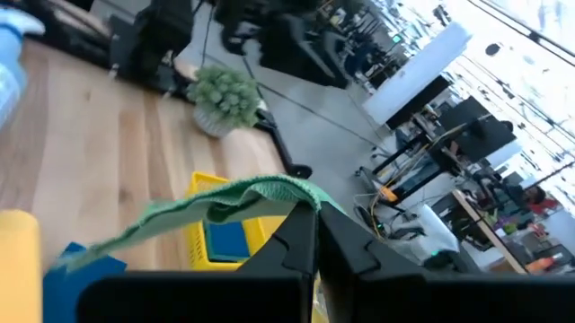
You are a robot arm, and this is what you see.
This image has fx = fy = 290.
(1) the green plant at pixel (225, 92) how wide
(Unit: centimeters) Return JSON.
Solution: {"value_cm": 13}
(2) I need the actual distance from the blue sponge at pixel (65, 285) to the green cloth at pixel (262, 196), not the on-screen one. (Unit: centimeters) Return JSON.
Solution: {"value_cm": 29}
(3) Find the real distance, not the image one, between the small white bottle at pixel (19, 23) and the green plant at pixel (225, 92). (Unit: centimeters) Return JSON.
Solution: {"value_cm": 31}
(4) depth check: the blue sponge at pixel (65, 285) vs the green plant at pixel (225, 92), which is farther
Return JSON.
Solution: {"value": "green plant"}
